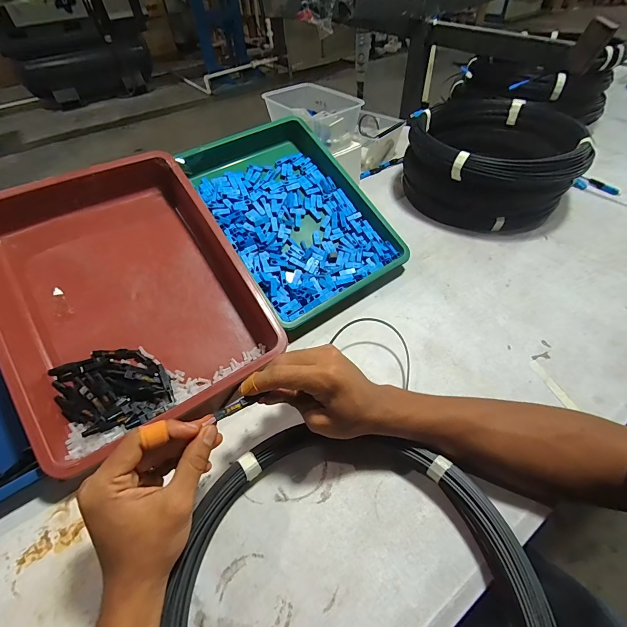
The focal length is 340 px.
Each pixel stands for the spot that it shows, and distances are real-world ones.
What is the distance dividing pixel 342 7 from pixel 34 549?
37.18 inches

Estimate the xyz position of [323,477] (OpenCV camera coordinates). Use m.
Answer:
(0.010, 0.163, 0.337)

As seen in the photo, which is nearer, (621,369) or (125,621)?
(125,621)

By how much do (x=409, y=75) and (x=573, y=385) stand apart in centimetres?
81.5

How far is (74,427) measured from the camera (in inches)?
14.25

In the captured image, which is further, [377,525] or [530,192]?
[530,192]

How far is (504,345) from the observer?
16.74 inches

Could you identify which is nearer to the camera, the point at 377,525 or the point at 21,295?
the point at 377,525

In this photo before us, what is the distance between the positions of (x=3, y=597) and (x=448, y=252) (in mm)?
642

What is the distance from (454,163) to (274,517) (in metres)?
0.527

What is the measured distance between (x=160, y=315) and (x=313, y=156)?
360 millimetres

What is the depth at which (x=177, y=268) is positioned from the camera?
466mm

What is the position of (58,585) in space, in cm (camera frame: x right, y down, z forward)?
(-21.8, 23.2, 28.9)

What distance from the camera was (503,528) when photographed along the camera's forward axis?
27.0cm

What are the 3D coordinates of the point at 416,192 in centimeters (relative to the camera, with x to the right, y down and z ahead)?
(18.9, -22.2, 62.1)

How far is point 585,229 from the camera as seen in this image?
563 mm

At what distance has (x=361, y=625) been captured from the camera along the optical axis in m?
0.260

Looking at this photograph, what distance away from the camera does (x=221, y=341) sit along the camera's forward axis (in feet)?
1.435

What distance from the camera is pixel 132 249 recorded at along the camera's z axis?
469 millimetres

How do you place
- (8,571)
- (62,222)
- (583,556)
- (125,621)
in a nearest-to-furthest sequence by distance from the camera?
(125,621) < (8,571) < (62,222) < (583,556)

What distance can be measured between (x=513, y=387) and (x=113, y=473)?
400 millimetres

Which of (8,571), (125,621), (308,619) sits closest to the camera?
(125,621)

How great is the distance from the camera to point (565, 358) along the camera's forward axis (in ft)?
1.328
